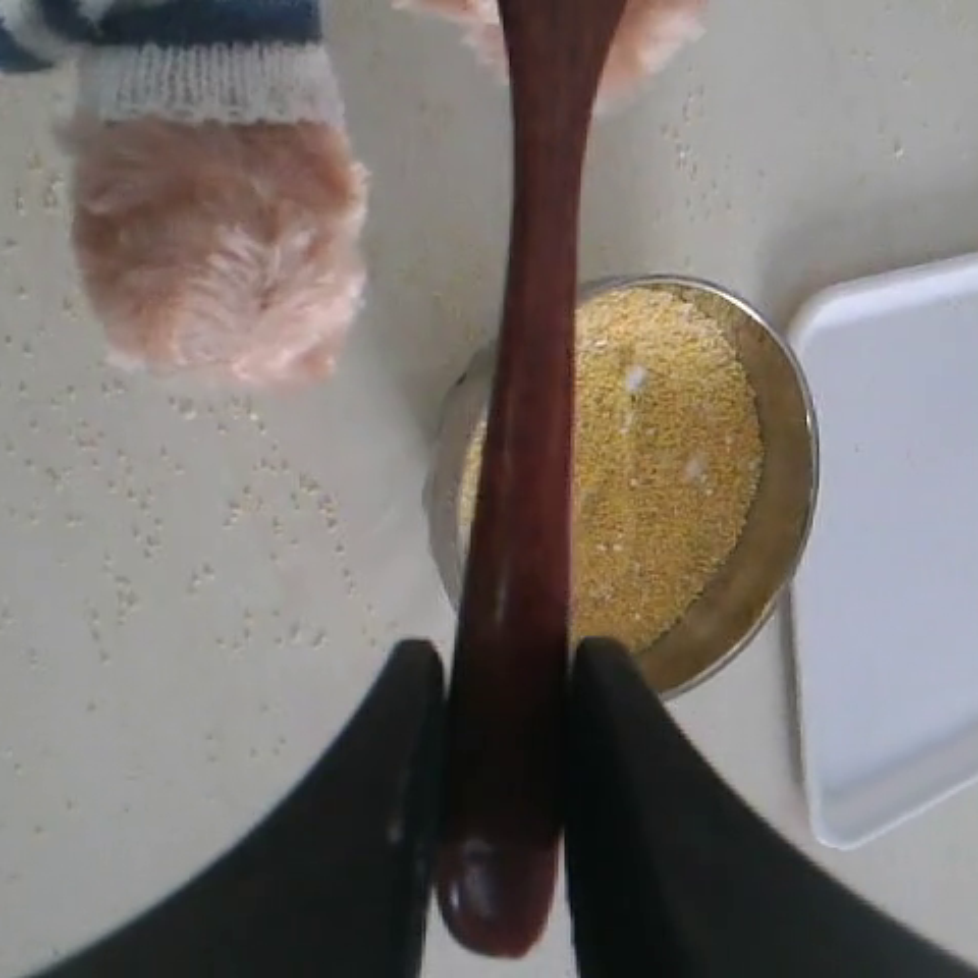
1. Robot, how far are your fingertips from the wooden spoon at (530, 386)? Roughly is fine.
I'd put it at 4 centimetres.
